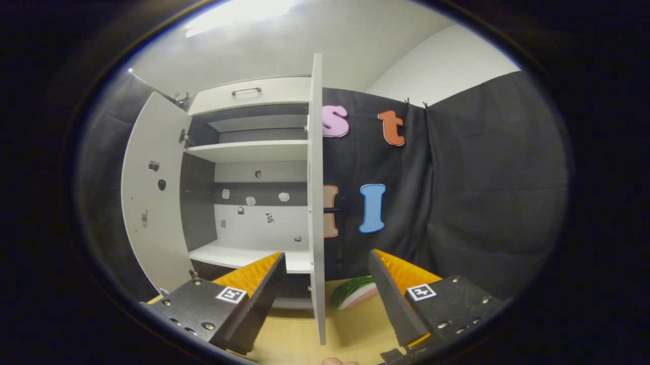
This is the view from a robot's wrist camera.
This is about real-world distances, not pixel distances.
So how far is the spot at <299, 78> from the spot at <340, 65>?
Approximately 180.9 cm

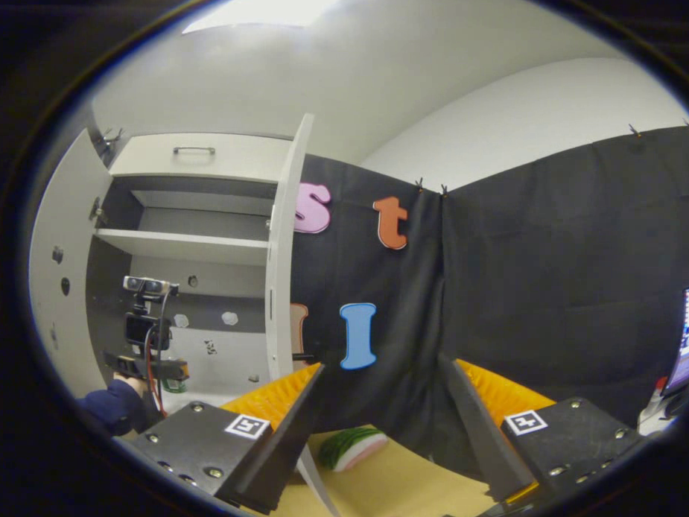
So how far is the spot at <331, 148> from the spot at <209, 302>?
Approximately 234.4 cm

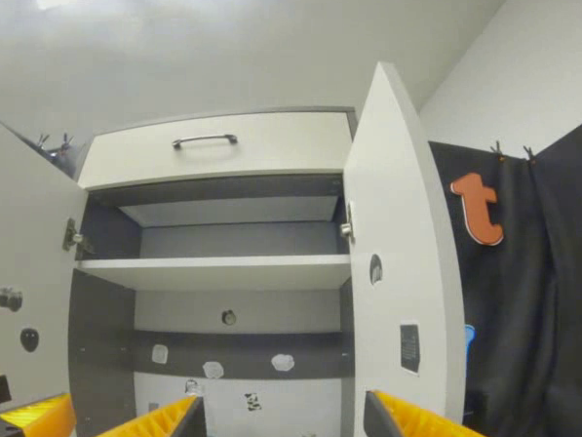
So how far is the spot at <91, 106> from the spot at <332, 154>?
Approximately 229.7 cm

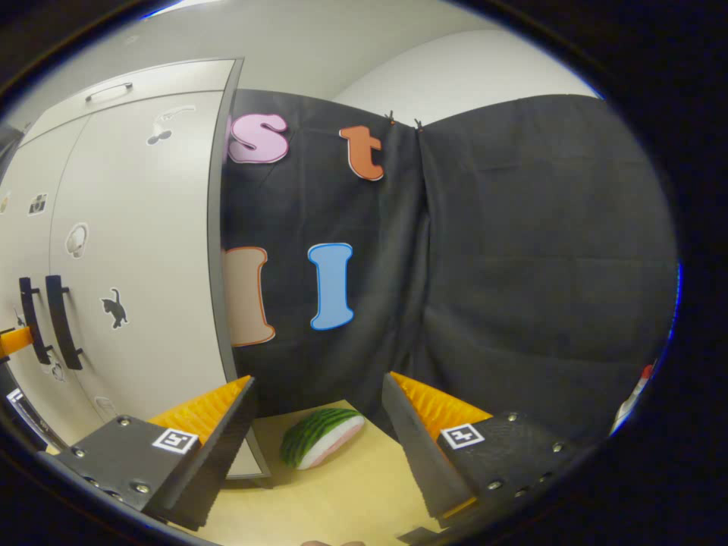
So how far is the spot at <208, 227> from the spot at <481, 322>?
Approximately 83.8 cm

